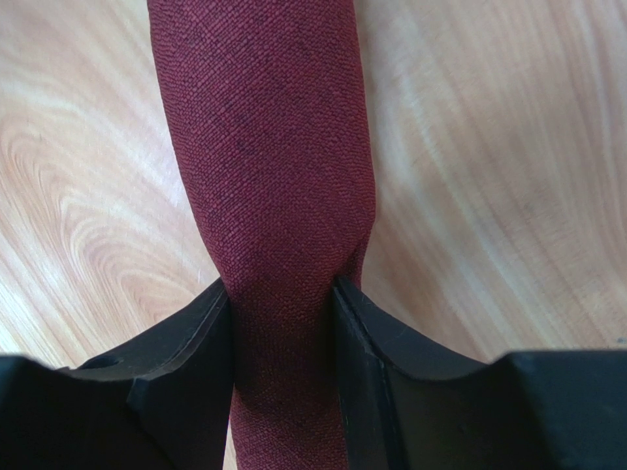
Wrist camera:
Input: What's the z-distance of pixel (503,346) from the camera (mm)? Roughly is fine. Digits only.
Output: 150
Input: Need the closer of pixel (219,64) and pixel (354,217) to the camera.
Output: pixel (219,64)
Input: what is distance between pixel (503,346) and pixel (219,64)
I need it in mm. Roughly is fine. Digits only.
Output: 130
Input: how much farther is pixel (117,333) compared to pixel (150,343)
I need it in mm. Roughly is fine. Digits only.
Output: 95
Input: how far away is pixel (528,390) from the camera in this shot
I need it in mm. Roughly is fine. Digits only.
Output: 34
